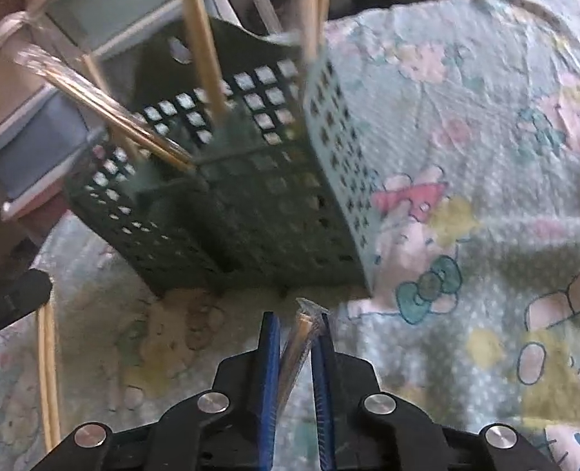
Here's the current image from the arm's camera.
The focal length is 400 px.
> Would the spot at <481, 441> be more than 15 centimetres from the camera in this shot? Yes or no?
No
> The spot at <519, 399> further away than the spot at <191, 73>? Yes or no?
No
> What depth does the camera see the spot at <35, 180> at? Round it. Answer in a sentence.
The spot at <35, 180> appears at a camera distance of 76 centimetres.
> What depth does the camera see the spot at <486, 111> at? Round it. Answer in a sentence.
The distance from the camera to the spot at <486, 111> comes out to 28 centimetres.
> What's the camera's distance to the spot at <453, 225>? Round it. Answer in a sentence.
Measured from the camera, the spot at <453, 225> is 22 centimetres away.
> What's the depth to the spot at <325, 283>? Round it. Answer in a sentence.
Measured from the camera, the spot at <325, 283> is 23 centimetres away.
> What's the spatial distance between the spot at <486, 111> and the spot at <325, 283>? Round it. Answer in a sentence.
Measured point to point, the spot at <486, 111> and the spot at <325, 283> are 19 centimetres apart.
